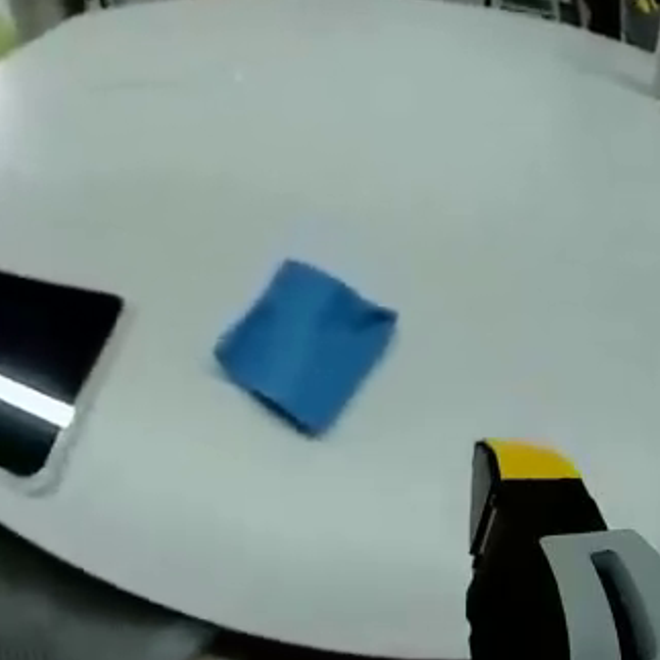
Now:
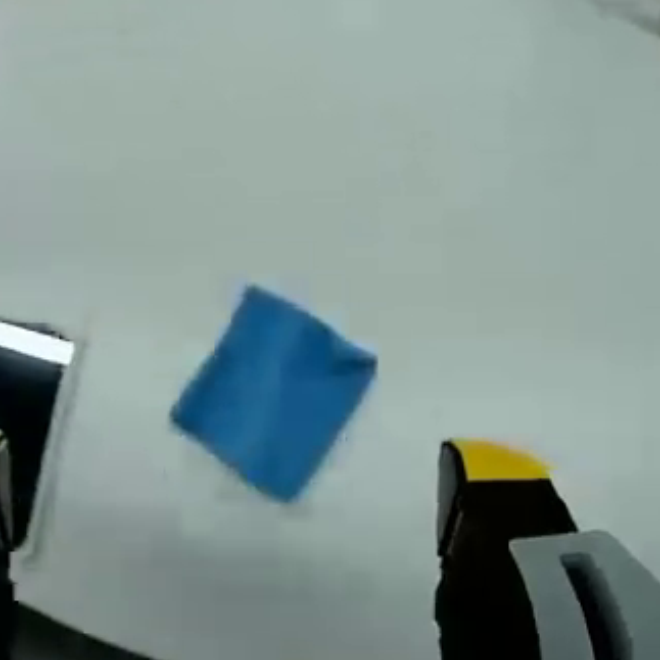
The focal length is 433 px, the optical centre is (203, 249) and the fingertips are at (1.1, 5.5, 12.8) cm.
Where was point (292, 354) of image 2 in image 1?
[324, 311]
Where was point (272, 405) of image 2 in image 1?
[305, 352]
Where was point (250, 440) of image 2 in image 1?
[283, 379]
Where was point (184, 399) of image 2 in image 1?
[225, 339]
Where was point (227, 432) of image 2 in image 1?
[262, 371]
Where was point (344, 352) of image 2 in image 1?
[368, 306]
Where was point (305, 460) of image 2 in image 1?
[334, 400]
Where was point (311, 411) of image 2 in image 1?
[340, 358]
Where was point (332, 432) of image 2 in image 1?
[358, 376]
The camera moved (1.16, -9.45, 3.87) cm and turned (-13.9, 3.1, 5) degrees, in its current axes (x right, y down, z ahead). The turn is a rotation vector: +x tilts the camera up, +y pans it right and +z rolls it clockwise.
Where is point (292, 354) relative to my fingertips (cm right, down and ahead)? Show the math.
Same point in image 1: (324, 311)
Lens distortion: small
With the camera's turn undone = (324, 311) rotated by (13.9, -3.1, -5) degrees = (299, 196)
Disparity in y = 196 − 354 = -158 px
Pixels from centre = 196 − 249 = -53 px
Depth = (focal length × move down − pixels from centre × move ahead) ÷ disparity = (433 × (-9.45) − (-53) × 3.87) ÷ (-158) = (-4091.85 − (-205.11)) ÷ (-158) = -3886.74 ÷ (-158) = 24.6 cm
Right of the camera ≈ 5.2 cm
Down from the camera ≈ 6.2 cm
Offset = (right, down, depth) − fingertips = (5.2, 6.2, 24.6) − (1.1, 5.5, 12.8) = (4.1, 0.7, 11.8) cm
Would closing now pinch that exact spot? no
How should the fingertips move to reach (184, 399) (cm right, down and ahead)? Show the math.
Same point in image 1: (225, 339)
Lens distortion: small
With the camera's turn undone = (225, 339) rotated by (13.9, -3.1, -5) degrees = (204, 232)
Disparity in y = 232 − 399 = -167 px
Pixels from centre = 232 − 249 = -17 px
Depth = (focal length × move down − pixels from centre × move ahead) ÷ disparity = (433 × (-9.45) − (-17) × 3.87) ÷ (-167) = (-4091.85 − (-65.79)) ÷ (-167) = -4026.06 ÷ (-167) = 24.1 cm
Right of the camera ≈ -1.1 cm
Down from the camera ≈ 8.7 cm
Offset = (right, down, depth) − fingertips = (-1.1, 8.7, 24.1) − (1.1, 5.5, 12.8) = (-2.2, 3.2, 11.3) cm
Would closing now pinch that exact spot? no
